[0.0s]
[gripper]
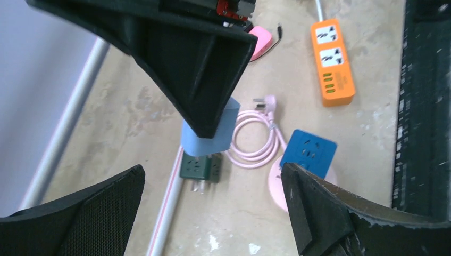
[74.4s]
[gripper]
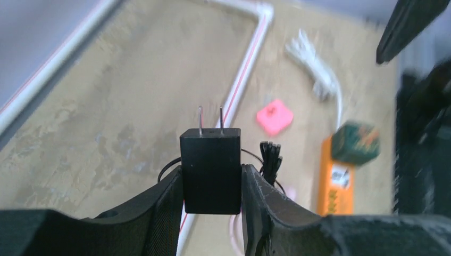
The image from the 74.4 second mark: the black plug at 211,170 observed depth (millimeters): 125
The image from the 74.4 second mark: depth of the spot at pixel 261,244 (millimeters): 77
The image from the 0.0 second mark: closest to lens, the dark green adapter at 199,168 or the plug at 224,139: plug
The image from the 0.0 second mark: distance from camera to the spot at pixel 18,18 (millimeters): 494
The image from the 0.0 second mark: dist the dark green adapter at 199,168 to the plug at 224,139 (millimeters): 204
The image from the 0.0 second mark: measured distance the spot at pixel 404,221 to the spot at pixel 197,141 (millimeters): 138
